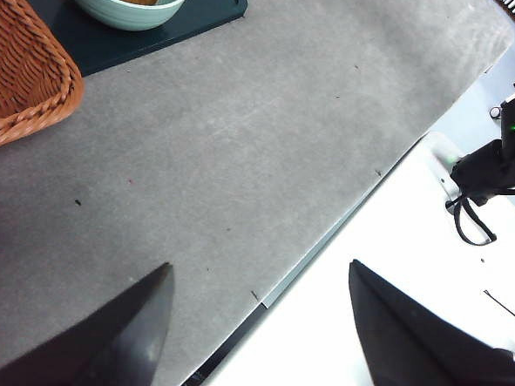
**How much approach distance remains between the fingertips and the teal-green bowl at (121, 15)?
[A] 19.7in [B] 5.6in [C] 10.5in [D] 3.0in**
C

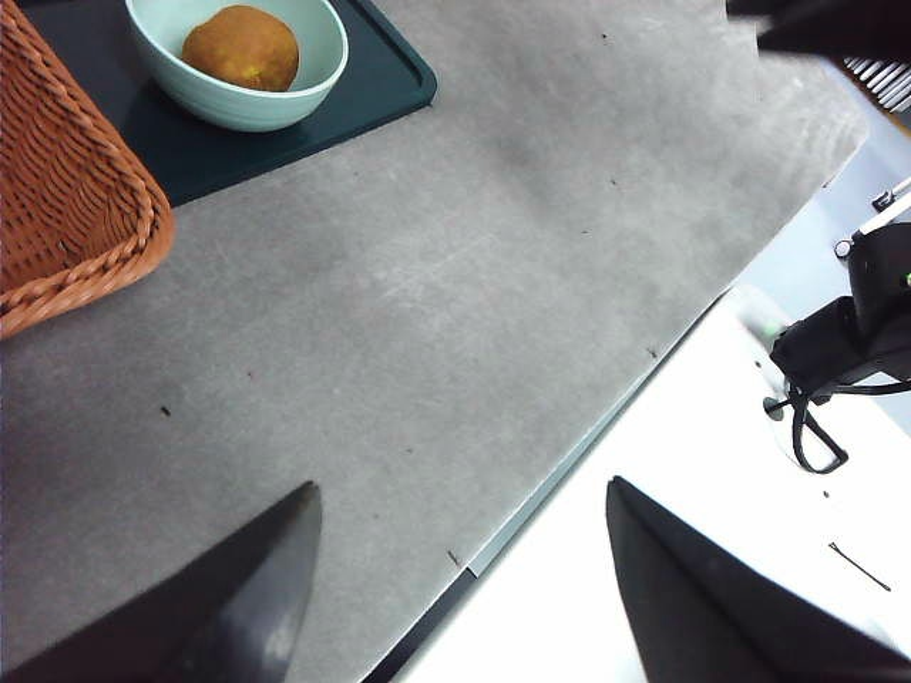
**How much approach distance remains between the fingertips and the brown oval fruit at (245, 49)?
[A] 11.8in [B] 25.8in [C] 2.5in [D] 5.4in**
A

